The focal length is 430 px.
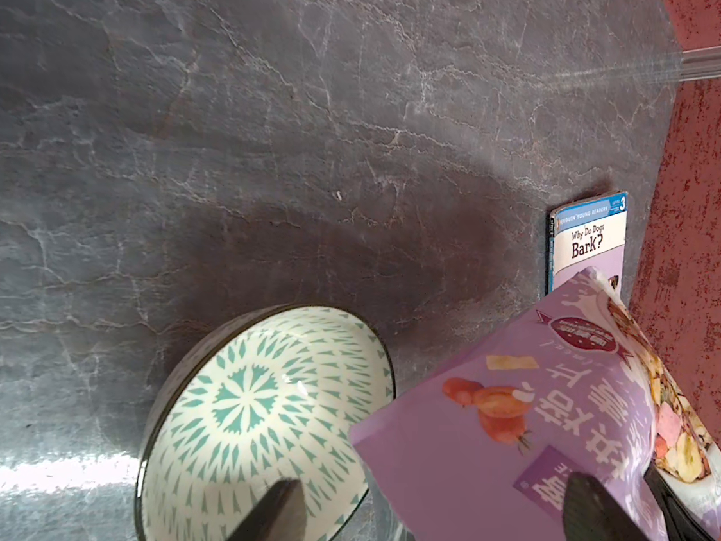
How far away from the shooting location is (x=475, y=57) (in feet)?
1.034

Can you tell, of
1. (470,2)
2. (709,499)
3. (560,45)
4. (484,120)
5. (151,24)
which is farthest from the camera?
(560,45)

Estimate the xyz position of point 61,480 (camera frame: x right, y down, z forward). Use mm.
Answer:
(-120, 80, 205)

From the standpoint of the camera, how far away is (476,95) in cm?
32.3

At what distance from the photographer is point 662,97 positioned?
0.568 metres

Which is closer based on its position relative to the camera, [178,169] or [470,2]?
[178,169]

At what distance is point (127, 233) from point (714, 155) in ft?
2.570

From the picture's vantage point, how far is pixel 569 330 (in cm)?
22.0

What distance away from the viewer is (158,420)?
0.528ft

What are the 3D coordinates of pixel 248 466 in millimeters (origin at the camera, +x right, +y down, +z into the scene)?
(-54, 93, 237)

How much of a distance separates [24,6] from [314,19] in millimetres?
119

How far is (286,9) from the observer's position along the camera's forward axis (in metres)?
0.226

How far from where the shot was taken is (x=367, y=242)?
0.921 feet

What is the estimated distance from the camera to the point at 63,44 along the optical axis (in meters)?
0.180

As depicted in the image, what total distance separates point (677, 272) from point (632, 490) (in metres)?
0.597

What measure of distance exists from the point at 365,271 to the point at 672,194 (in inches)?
24.82

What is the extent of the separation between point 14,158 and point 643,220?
26.92 inches

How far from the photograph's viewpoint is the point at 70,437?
0.669 ft

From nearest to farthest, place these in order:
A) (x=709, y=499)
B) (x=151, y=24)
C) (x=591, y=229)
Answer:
(x=151, y=24), (x=709, y=499), (x=591, y=229)

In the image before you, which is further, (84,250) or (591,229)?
(591,229)

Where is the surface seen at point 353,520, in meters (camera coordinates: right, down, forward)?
(-0.002, 0.163, 0.314)

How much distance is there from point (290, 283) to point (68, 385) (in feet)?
0.332

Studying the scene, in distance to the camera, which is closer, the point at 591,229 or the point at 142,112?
the point at 142,112
